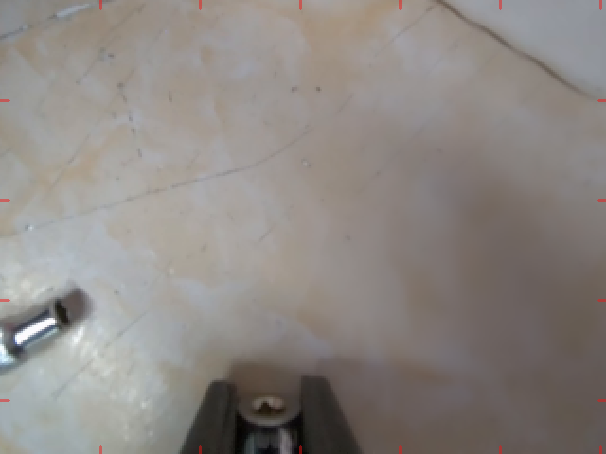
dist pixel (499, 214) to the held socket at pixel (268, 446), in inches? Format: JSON {"estimate_in": 3.4}
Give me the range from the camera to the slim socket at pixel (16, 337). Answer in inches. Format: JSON {"estimate_in": 3.5}
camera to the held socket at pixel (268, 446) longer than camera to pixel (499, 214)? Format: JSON {"estimate": false}
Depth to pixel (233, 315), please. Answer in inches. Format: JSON {"estimate_in": 4.1}
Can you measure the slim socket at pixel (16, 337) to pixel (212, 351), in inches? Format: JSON {"estimate_in": 1.9}
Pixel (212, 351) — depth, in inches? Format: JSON {"estimate_in": 4.1}
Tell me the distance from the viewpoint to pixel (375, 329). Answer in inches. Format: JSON {"estimate_in": 4.3}
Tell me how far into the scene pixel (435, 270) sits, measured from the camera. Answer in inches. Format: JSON {"estimate_in": 4.4}
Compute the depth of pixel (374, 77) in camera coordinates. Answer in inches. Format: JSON {"estimate_in": 4.4}
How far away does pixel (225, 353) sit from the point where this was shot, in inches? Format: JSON {"estimate_in": 4.1}
